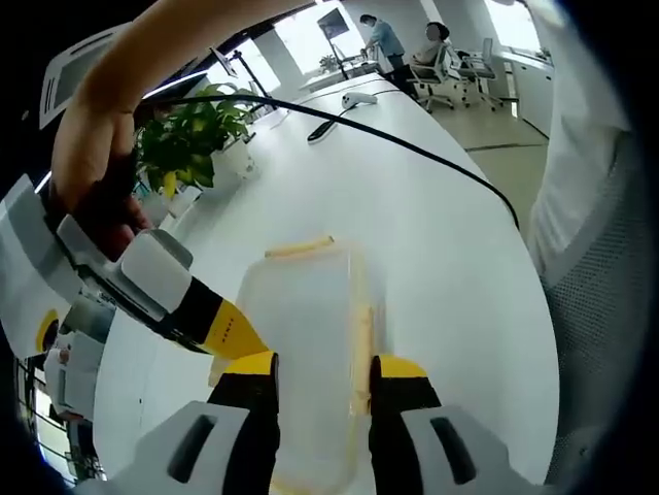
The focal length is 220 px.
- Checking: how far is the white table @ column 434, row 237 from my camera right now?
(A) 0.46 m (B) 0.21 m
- B
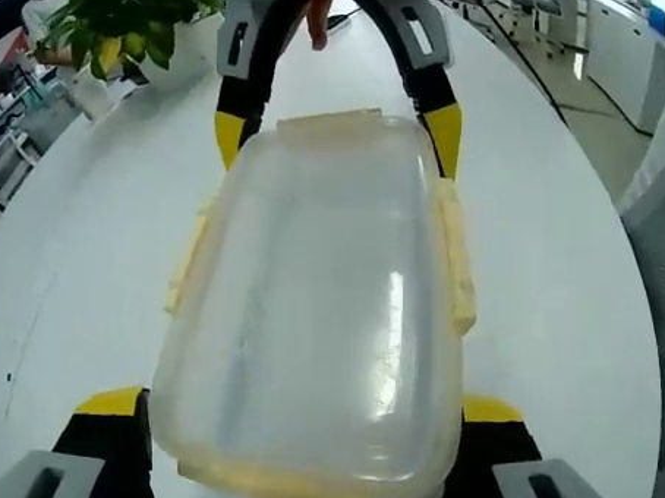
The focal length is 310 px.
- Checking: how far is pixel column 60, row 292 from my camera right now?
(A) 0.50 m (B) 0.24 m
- B
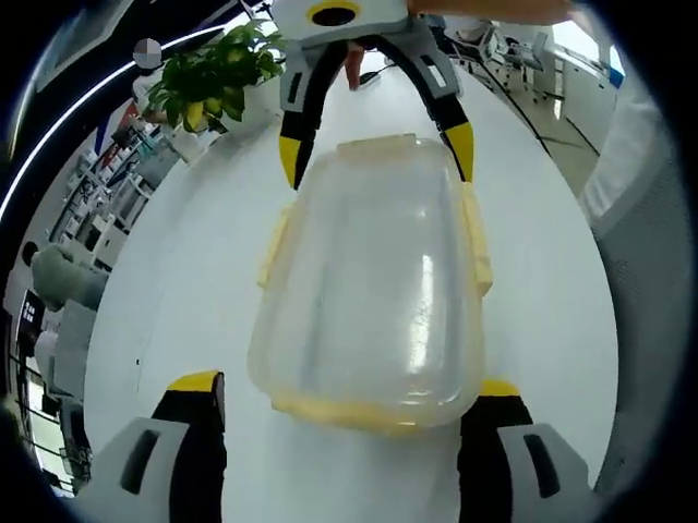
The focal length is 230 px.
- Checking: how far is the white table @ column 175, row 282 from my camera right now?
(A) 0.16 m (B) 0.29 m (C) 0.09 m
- B
